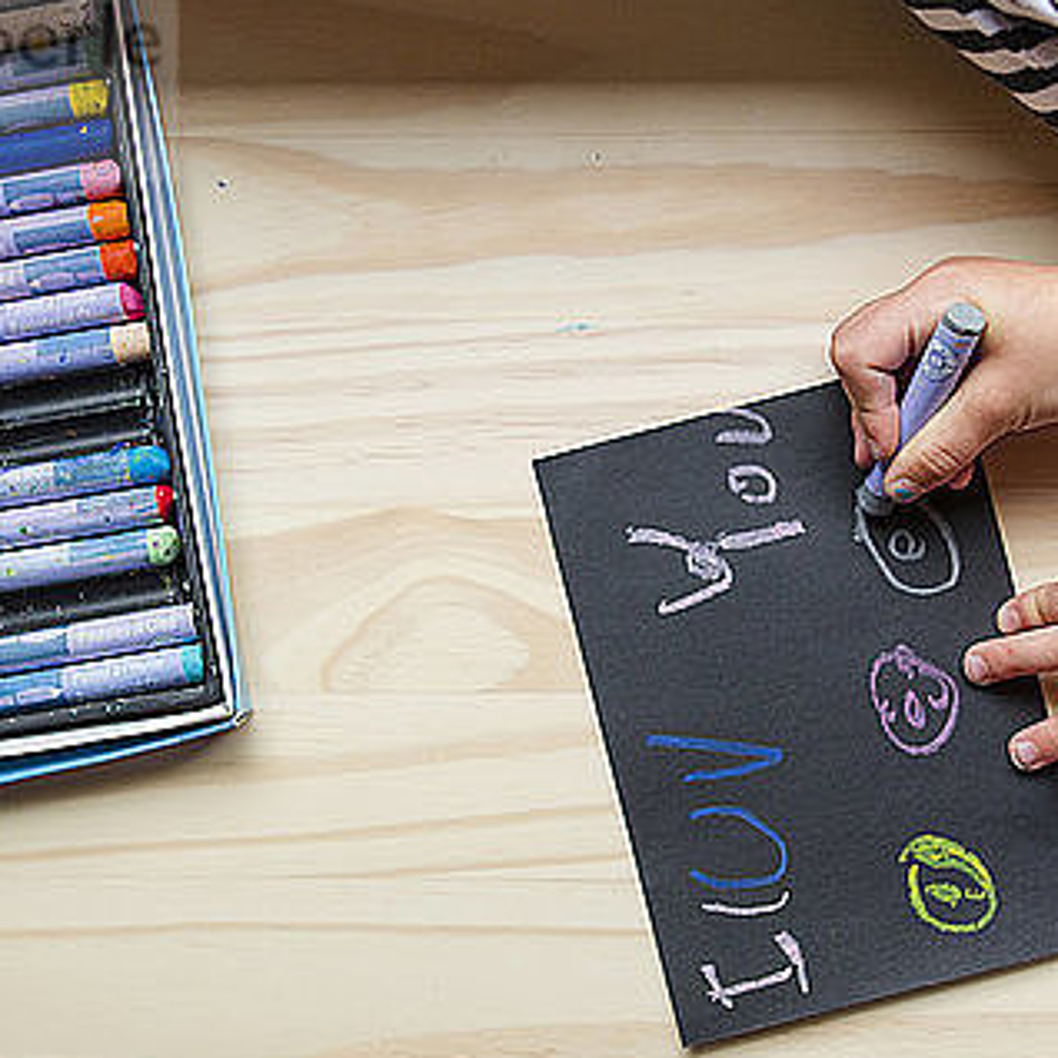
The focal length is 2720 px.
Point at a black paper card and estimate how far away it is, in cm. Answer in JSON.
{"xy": [810, 720], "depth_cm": 80.5}
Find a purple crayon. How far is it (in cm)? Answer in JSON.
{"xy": [1, 197], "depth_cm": 78.5}
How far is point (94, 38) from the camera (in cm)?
78.9
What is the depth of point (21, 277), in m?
0.785
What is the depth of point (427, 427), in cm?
81.1
